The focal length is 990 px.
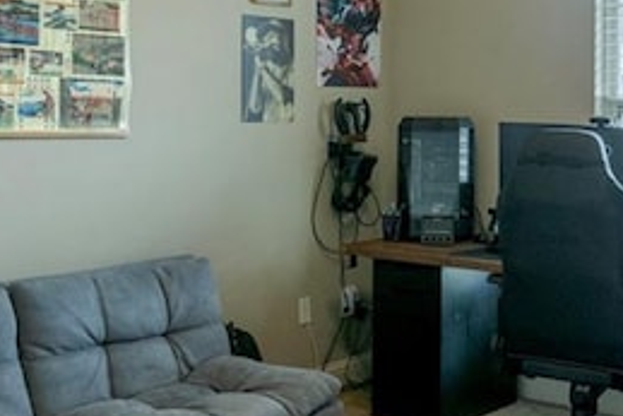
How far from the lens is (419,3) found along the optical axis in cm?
498

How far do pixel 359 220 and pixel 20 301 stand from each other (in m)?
2.04

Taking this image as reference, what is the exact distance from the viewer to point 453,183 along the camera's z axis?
15.1 feet

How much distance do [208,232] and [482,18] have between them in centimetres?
170

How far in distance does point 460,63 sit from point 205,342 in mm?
1975

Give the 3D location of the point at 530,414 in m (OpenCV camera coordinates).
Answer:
(0.99, 0.92, 4.51)

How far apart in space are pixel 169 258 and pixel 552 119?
1.88 m

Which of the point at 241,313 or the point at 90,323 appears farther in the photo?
the point at 241,313

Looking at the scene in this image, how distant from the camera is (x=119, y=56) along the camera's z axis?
3796 mm

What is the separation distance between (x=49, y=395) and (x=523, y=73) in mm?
2593

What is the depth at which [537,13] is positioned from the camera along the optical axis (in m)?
4.55

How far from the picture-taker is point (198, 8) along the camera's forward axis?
410 cm

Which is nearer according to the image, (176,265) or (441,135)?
(176,265)

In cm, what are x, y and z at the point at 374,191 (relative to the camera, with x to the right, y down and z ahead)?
(32, -9, 500)

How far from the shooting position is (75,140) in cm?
370

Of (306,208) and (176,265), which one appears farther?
(306,208)

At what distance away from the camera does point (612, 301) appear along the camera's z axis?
3.39m

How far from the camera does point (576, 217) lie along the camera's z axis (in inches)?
134

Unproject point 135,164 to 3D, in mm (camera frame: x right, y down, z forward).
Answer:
(-683, -175, 3925)

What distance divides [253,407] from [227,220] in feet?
4.12

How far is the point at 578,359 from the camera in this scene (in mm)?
3503
